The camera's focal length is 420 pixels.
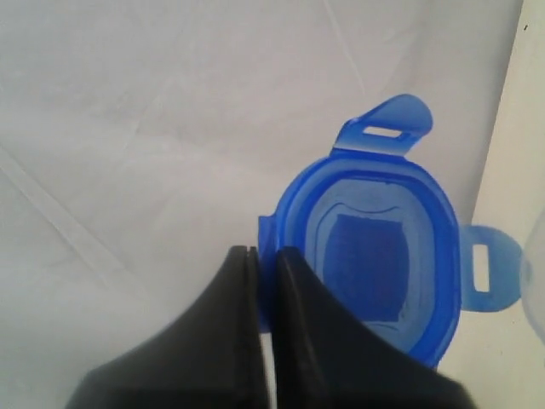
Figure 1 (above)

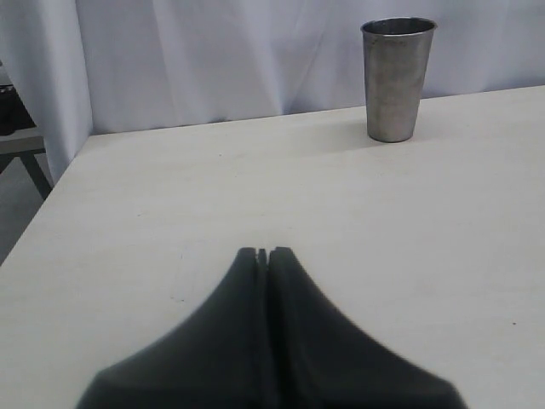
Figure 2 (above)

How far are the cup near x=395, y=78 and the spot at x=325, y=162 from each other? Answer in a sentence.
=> The real-world distance between the cup near x=395, y=78 and the spot at x=325, y=162 is approximately 13.2 cm.
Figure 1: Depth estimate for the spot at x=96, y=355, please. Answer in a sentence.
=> Measured from the camera, the spot at x=96, y=355 is 49.4 cm away.
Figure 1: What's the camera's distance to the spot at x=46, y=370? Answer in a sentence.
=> The spot at x=46, y=370 is at a depth of 48.8 cm.
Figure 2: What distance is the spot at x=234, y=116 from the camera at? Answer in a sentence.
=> From where the picture was taken, the spot at x=234, y=116 is about 67.4 cm away.
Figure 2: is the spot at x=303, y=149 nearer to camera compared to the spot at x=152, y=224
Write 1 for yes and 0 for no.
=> 0
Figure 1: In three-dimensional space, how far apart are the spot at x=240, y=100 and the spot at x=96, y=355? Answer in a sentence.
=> The direct distance between the spot at x=240, y=100 and the spot at x=96, y=355 works out to 35.2 cm.
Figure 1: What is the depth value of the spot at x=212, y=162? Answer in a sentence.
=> The camera is separated from the spot at x=212, y=162 by 53.0 cm.
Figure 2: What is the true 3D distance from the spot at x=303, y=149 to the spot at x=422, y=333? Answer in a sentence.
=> The segment joining the spot at x=303, y=149 and the spot at x=422, y=333 has a length of 31.3 cm.
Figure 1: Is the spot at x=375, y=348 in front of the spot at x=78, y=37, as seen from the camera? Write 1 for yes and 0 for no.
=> 1
